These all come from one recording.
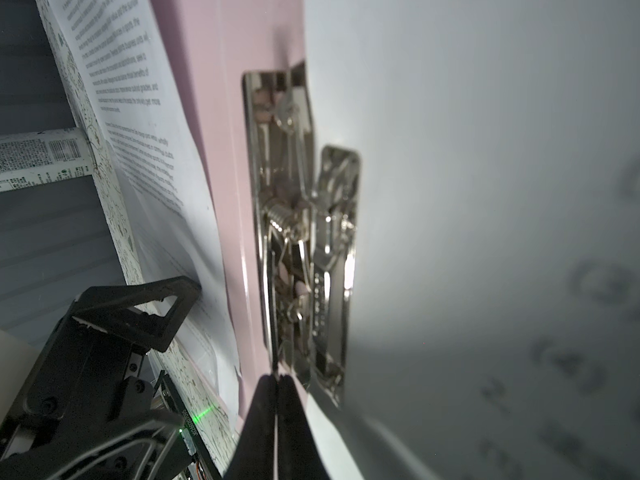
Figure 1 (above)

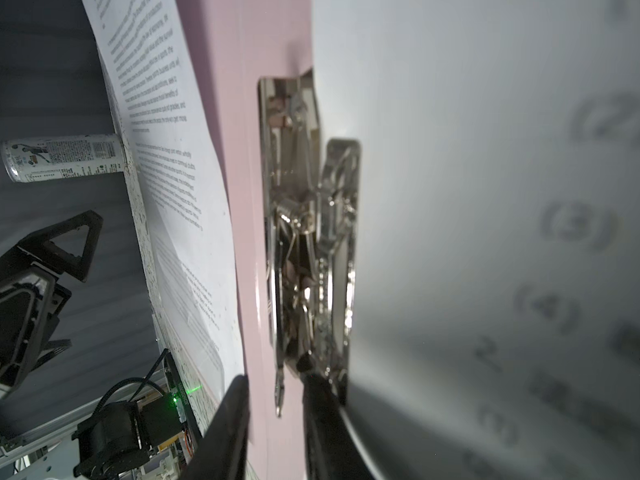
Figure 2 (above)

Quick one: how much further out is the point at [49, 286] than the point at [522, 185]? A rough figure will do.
Approximately 118 millimetres
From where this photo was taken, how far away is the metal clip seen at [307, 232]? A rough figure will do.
Approximately 74 millimetres
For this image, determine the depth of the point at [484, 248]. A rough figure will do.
Approximately 45 millimetres
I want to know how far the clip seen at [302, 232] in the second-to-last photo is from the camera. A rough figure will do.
Approximately 74 millimetres
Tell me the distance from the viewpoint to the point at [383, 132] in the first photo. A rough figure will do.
Approximately 46 millimetres
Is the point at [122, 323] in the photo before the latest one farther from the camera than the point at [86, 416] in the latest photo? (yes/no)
No
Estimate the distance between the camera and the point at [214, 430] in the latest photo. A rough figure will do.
Approximately 66 millimetres
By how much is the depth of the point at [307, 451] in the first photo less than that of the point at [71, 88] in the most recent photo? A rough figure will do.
348 millimetres
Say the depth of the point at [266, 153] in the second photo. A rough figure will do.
Approximately 69 millimetres
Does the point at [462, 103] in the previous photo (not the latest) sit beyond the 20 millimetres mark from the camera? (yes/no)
Yes
